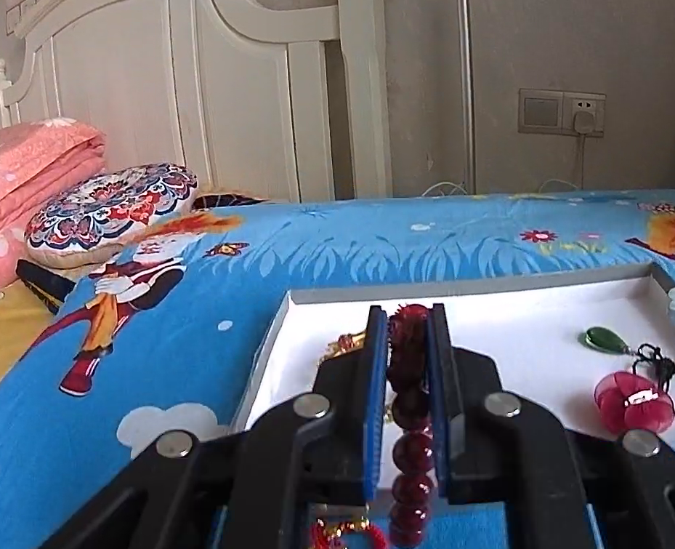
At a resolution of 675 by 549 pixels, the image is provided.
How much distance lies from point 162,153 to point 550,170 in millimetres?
943

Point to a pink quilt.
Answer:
(1, 188)

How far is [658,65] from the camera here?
2.062 feet

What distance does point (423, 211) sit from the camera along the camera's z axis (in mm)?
526

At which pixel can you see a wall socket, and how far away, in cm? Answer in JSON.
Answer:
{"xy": [562, 113], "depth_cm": 75.1}

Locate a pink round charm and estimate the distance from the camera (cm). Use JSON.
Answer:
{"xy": [635, 399], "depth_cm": 19.8}

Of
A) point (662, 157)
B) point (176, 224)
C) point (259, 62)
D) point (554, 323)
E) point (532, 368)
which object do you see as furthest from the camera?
point (259, 62)

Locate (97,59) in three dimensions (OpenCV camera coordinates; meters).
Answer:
(-0.712, -0.567, 1.042)

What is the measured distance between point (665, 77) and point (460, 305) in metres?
0.735

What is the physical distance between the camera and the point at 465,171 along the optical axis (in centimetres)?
81.7

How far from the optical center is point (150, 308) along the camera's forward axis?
0.394 metres

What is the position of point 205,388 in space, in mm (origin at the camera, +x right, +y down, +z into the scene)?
(-93, 81, 298)

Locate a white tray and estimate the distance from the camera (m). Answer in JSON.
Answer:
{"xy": [511, 352], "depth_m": 0.285}

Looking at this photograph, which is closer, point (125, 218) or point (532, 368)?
point (532, 368)

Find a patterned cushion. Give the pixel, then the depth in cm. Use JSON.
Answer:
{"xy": [112, 204], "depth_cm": 72.1}

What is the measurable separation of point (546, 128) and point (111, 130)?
1130 millimetres

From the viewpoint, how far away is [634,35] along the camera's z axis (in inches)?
24.47

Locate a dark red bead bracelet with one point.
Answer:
(410, 450)

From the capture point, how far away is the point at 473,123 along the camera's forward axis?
824 millimetres

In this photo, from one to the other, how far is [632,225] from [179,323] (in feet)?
1.572

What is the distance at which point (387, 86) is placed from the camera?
0.854m

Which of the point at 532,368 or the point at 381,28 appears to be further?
the point at 381,28

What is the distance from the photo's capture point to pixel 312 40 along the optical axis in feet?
2.680
